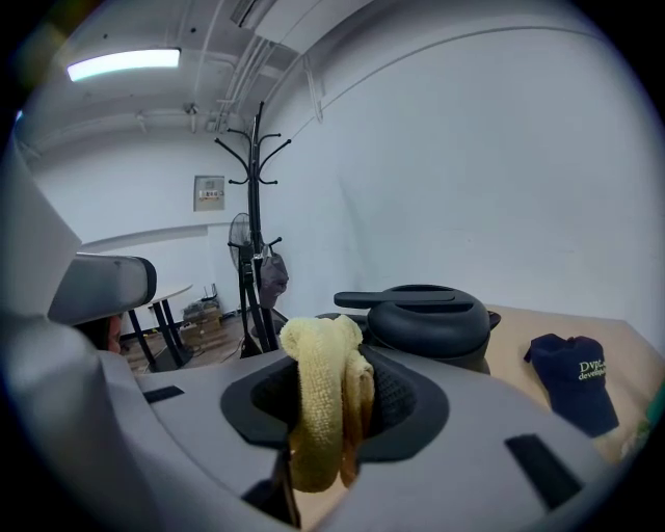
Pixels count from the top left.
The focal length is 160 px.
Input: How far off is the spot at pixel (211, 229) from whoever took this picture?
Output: 2.2 meters.
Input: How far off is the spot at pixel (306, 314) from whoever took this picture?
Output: 1.7 meters.
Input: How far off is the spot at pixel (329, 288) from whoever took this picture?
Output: 1.3 meters.
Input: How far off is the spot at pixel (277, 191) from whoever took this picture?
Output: 1.8 meters.
